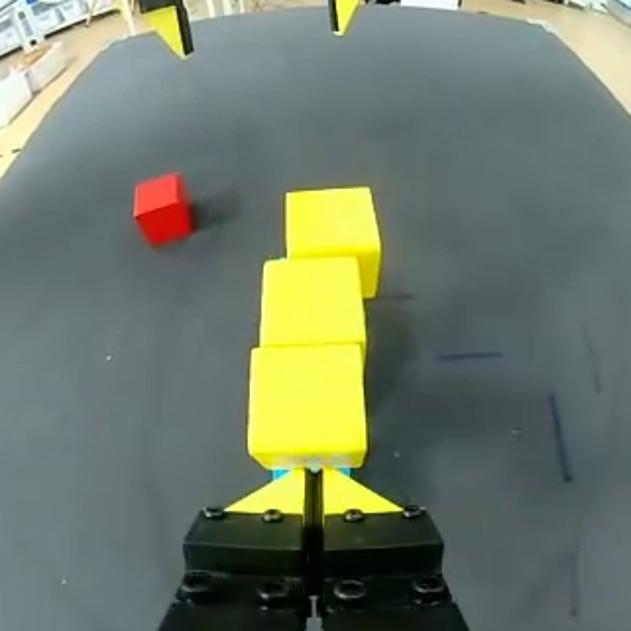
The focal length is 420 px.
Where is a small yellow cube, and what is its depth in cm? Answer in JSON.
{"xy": [309, 295], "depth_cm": 11.7}
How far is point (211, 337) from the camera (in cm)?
21.6
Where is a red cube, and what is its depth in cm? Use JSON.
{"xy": [162, 207], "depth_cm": 22.9}
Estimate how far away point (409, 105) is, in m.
0.316
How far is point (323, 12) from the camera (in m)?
0.446
